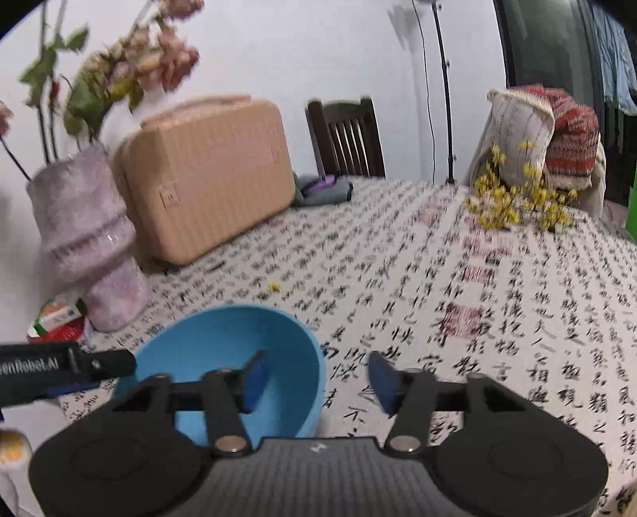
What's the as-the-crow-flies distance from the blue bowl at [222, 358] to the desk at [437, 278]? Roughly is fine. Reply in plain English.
My estimate is 260 millimeters.
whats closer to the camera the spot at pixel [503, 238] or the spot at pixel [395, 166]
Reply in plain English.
The spot at pixel [503, 238].
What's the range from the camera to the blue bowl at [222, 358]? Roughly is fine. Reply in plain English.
Somewhere near 235 millimeters.
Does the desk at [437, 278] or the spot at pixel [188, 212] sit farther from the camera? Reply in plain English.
My answer is the spot at pixel [188, 212].
